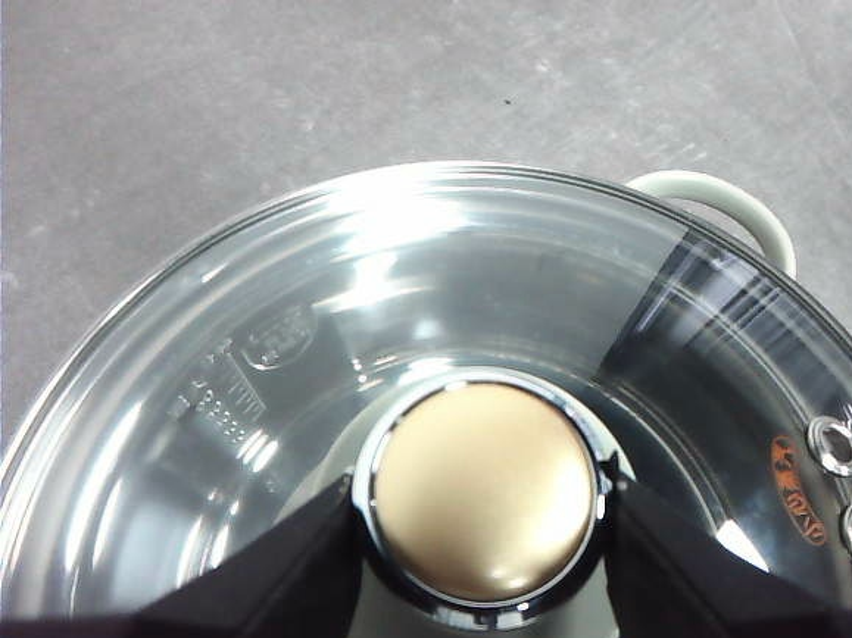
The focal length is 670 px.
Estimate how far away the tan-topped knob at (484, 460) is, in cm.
11.0
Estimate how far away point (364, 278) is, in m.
0.22
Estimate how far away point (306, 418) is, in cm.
22.5
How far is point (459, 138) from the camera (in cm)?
41.2
